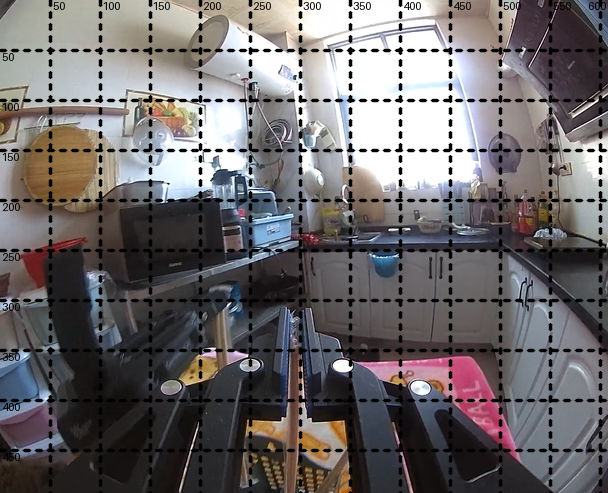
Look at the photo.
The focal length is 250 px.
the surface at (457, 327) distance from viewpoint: 126cm.
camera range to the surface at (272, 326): 144cm.
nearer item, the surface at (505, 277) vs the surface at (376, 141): The surface at (505, 277).
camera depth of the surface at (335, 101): 196cm.
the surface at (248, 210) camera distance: 158cm.
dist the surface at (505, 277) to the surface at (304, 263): 125cm.
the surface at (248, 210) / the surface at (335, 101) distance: 128cm.
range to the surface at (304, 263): 166cm.
